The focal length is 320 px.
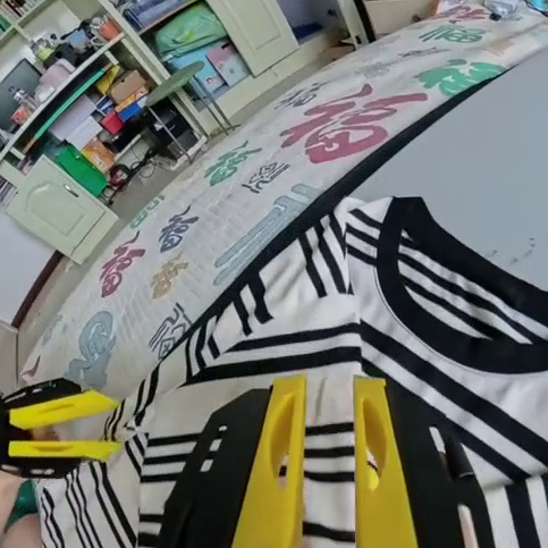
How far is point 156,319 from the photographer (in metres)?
0.56

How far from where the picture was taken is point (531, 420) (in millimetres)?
192

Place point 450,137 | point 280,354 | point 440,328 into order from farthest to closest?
point 450,137, point 280,354, point 440,328

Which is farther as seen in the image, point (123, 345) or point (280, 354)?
point (123, 345)

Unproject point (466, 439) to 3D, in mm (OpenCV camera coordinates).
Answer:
(166, 133, 213)

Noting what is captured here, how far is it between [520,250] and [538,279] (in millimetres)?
44

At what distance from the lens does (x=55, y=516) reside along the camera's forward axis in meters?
0.43

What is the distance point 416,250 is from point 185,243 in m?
0.46

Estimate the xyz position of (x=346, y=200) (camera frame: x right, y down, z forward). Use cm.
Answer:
(10.0, -10.9, 46.1)

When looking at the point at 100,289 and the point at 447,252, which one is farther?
the point at 100,289

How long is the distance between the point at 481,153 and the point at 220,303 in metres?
0.46

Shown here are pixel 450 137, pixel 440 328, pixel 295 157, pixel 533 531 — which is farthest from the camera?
pixel 295 157

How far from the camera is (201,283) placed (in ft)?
1.79

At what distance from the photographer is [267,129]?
85.1 cm

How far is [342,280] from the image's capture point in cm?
38.2

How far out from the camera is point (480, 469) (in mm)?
192

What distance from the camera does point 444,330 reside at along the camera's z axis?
28.0 centimetres

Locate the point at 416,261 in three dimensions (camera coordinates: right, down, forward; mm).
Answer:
(161, -21, 349)

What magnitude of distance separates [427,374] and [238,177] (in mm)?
600

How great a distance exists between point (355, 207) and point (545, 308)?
0.897ft

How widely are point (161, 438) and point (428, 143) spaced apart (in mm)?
603

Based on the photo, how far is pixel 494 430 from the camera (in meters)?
0.20

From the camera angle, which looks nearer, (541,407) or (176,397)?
(541,407)
